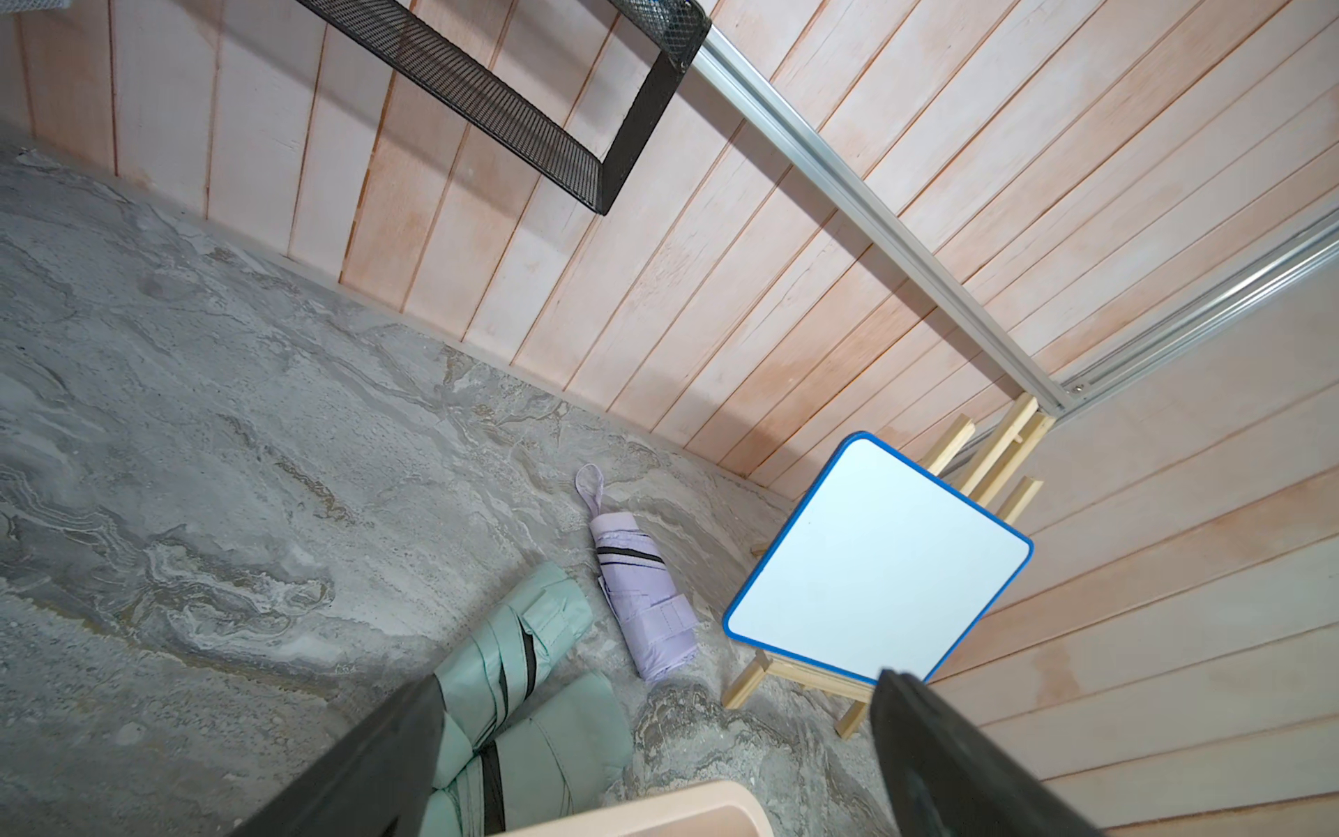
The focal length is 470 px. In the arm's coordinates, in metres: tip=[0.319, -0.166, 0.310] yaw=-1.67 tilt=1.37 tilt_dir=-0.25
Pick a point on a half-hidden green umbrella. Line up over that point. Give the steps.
Half-hidden green umbrella: pixel (523, 667)
Going straight down, the gripper lands: below the picture
Offset right in the picture ≈ 0.066 m
Offset up in the picture ≈ 0.113 m
Picture right, in the arm's axes = (cos(yaw), sin(yaw)) = (cos(-1.67), sin(-1.67)) = (-0.099, -0.995)
Picture up, in the arm's axes = (-sin(yaw), cos(yaw)) = (0.995, -0.099)
Move = offset right · picture right + offset up · picture up = 0.066 · (-0.099, -0.995) + 0.113 · (0.995, -0.099) = (0.106, -0.077) m
Goal = tip + move = (0.319, -0.166) + (0.106, -0.077) = (0.425, -0.243) m
Length of the move = √(0.106² + (-0.077)²) = 0.131 m
Lined up before the move (within 0.02 m)? 0.131 ≥ 0.02, so no
